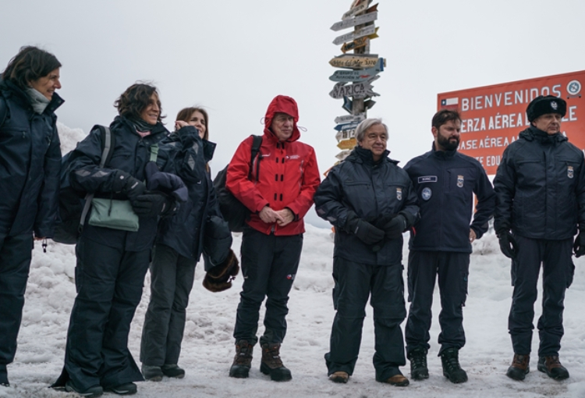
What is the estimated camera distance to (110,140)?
12.8ft

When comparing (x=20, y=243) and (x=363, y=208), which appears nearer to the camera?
(x=20, y=243)

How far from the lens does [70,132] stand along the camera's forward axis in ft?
47.0

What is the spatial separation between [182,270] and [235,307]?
13.0 feet

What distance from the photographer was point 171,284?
4426mm

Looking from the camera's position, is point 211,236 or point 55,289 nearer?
point 211,236

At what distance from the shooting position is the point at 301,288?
9883 mm

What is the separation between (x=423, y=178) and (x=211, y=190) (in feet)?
6.70

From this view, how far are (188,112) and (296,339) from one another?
3.41 meters

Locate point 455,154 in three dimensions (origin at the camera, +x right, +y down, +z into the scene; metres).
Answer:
(1.63, -0.44, 5.19)

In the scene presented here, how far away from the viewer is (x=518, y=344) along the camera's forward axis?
16.1 ft

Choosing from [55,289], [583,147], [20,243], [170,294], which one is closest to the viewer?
[20,243]

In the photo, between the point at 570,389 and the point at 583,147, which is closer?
the point at 570,389

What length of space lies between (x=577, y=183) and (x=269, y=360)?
3.41 m

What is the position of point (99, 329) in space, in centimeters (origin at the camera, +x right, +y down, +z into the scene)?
(-138, 94, 374)

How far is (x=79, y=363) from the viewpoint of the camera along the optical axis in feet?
12.0

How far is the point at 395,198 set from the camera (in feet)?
15.8

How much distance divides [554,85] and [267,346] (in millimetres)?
10841

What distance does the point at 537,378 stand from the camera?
4.79 metres

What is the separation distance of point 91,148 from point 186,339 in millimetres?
3653

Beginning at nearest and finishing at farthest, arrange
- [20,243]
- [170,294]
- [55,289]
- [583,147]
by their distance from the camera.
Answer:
[20,243] → [170,294] → [55,289] → [583,147]

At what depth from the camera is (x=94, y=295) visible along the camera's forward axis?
3701 millimetres

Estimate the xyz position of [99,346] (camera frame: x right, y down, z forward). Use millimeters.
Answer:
(-1382, 1058, 3736)
